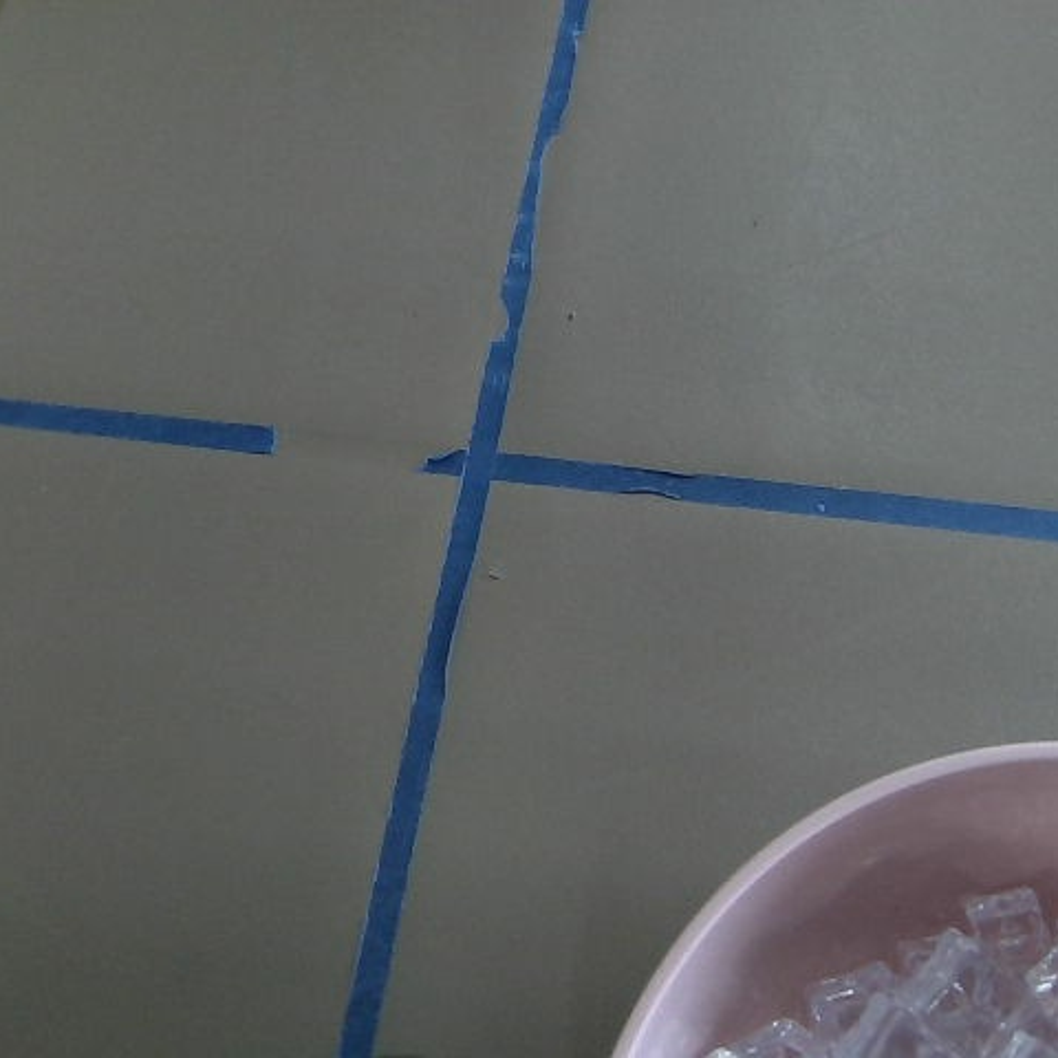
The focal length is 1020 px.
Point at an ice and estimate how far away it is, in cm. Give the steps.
Pixel: (1008, 920)
Endpoints: (979, 939), (1044, 918)
Size in pixels = sqrt((1044 - 979)^2 + (939 - 918)^2) = 68 px
Actual size ≈ 1.8 cm
Depth = focal length * actual size / size in pixels = 1020 * 1.8 / 68 = 27.0 cm
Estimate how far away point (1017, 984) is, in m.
0.25
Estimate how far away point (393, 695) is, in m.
0.32
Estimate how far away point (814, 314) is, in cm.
34.9
